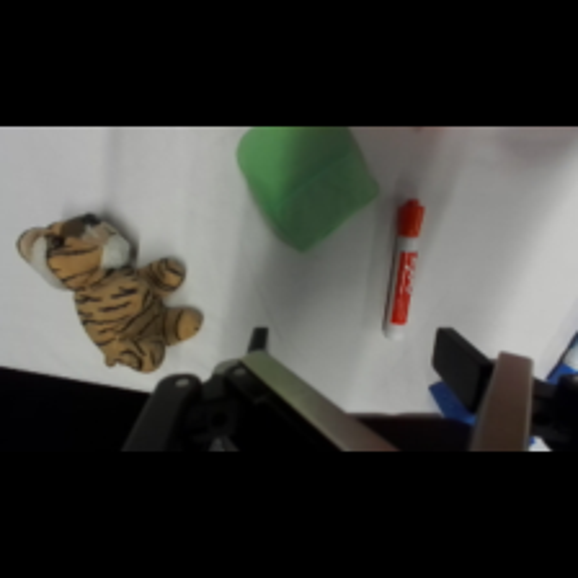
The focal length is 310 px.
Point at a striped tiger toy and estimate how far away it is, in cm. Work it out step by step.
Location: (122, 308)
Edge pixels: (70, 220), (166, 344)
Apparent size = √((166 − 70)² + (344 − 220)²) = 157 px
Actual size ≈ 11.9 cm
Depth = focal length × actual size / apparent size = 310 × 11.9 / 157 = 23.5 cm
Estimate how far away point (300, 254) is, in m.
0.280
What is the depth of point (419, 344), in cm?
30.8
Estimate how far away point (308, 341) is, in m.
0.310
